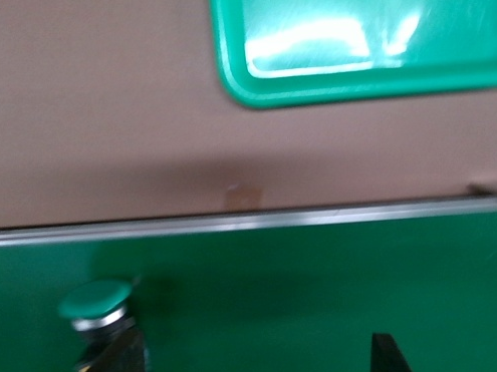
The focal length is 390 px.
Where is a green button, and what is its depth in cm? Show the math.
Pixel: (93, 300)
Endpoints: (63, 299), (125, 299)
Span in the image = 125 − 63 = 62 px
Physical span ≈ 3.9 cm
Depth = focal length × physical span / span in the image = 390 × 3.9 / 62 = 24.5 cm
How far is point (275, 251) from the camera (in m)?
0.254
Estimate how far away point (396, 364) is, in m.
0.122
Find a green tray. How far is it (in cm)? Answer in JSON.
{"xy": [311, 30], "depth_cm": 28.9}
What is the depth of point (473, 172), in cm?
32.2
